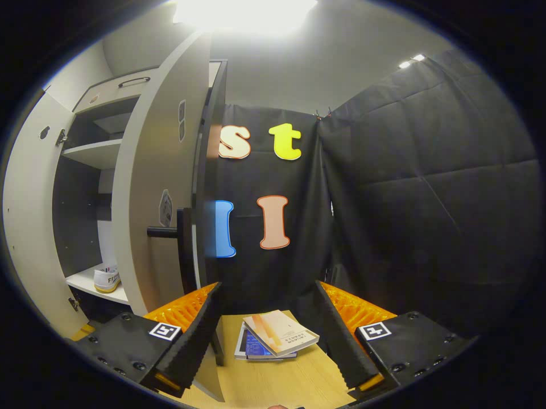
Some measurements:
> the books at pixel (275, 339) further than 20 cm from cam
yes
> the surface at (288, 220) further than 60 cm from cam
yes
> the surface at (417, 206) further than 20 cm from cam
yes
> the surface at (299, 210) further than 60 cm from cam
yes
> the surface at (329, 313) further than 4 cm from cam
yes
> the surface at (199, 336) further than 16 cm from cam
no
